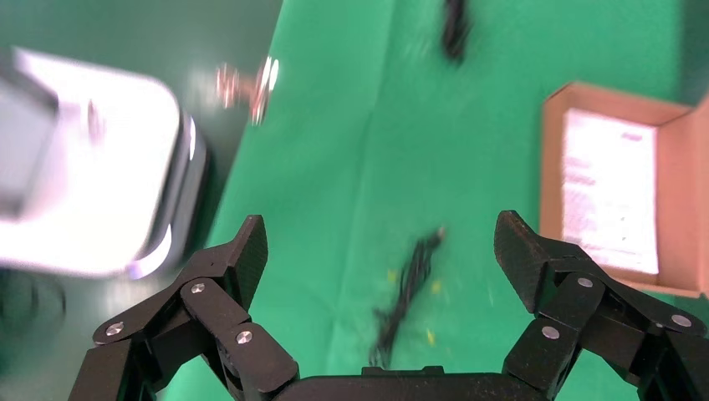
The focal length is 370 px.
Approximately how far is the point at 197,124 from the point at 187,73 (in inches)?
2.82

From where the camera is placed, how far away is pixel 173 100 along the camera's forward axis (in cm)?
44.0

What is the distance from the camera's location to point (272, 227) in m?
0.430

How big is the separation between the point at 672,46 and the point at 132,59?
0.785 metres

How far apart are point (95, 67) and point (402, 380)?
54.4 centimetres

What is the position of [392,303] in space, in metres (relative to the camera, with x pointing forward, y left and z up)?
(0.430, -0.042, -0.117)

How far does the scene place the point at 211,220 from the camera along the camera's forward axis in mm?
429

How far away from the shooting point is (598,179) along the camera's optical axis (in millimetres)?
491

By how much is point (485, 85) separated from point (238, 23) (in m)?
0.350

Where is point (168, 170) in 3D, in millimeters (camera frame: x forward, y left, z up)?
(425, 221, 40)

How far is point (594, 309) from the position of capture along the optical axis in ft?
0.289

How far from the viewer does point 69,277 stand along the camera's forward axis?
0.410 m

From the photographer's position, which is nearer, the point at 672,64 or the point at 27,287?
the point at 27,287

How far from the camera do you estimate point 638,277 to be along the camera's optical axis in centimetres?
46.8

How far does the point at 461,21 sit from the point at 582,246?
0.354 meters

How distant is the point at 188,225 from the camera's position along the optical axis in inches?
16.65

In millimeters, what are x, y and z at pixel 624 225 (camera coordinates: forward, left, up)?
(480, -355, -28)

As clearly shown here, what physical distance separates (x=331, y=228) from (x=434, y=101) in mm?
222

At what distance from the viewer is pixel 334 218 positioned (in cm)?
44.2

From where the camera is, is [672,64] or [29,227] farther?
[672,64]
